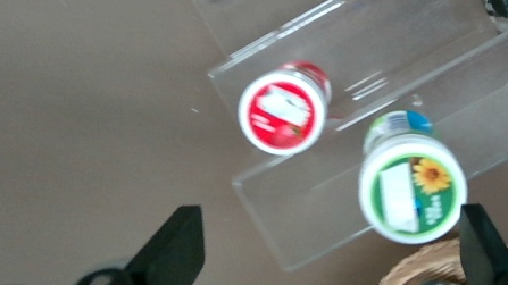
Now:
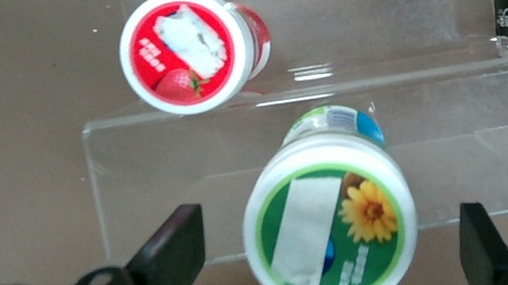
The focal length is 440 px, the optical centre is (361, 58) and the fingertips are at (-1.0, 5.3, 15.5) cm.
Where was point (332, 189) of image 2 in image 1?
[405, 170]
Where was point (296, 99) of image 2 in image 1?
[361, 117]
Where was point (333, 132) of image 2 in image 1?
[394, 135]
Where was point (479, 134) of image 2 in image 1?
[494, 96]
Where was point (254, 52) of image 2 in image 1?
[324, 96]
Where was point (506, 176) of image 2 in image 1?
out of view
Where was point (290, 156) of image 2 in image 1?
[373, 159]
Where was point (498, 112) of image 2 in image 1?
[503, 78]
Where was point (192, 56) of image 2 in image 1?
[288, 115]
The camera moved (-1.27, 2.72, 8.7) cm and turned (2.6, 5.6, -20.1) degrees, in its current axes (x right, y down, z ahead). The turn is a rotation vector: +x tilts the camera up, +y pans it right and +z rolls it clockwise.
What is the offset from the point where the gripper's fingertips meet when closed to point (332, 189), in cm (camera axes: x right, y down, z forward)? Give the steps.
Match in image 1: (405, 170)
Lens distortion: small, but the parallax is too slight for a reliable depth
Estimated depth: about 13.3 cm
Right of the camera = (x - centre x) * depth / focal length = (332 - 361) * 13.3 / 440 = -0.9 cm
Down from the camera = (y - centre y) * depth / focal length = (189 - 58) * 13.3 / 440 = 4.0 cm
From the fingertips = (right, down, depth) - fingertips = (-0.9, 4.0, 13.3) - (-1.0, 5.3, 15.5) = (0.1, -1.3, -2.2) cm
Would the fingertips close on that exact spot? maybe
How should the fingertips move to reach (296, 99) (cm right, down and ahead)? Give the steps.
Match in image 1: (361, 117)
Lens distortion: small
With the camera's turn undone = (361, 117) rotated by (-2.6, -5.6, 20.1) degrees = (294, 126)
Shift in y = 126 - 99 = 27 px
Pixels from centre = 126 - 58 = 68 px
Depth = (focal length * move down - pixels from centre * move ahead) / shift = (440 * 2.72 - 68 * 8.7) / 27 = (1196.8 - 591.6) / 27 = 605.2 / 27 = 22.4 cm
Right of the camera = (x - centre x) * depth / focal length = (296 - 361) * 22.4 / 440 = -3.3 cm
Down from the camera = (y - centre y) * depth / focal length = (99 - 58) * 22.4 / 440 = 2.1 cm
From the fingertips = (right, down, depth) - fingertips = (-3.3, 2.1, 22.4) - (-1.0, 5.3, 15.5) = (-2.3, -3.2, 6.9) cm
Would the fingertips close on that exact spot? no
